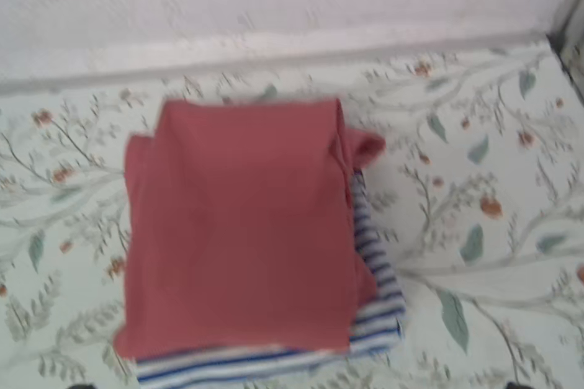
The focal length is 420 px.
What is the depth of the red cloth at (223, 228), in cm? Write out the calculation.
True span ≈ 14.0 cm
Opposite edges: (131, 224), (352, 235)
Span in the image = √((352 − 131)² + (235 − 224)²) = 221 px
Distance from the camera = focal length × true span / span in the image = 420 × 14.0 / 221 = 26.6 cm
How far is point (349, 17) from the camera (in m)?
0.432
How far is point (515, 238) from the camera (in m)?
0.306
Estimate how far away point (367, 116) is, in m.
0.377
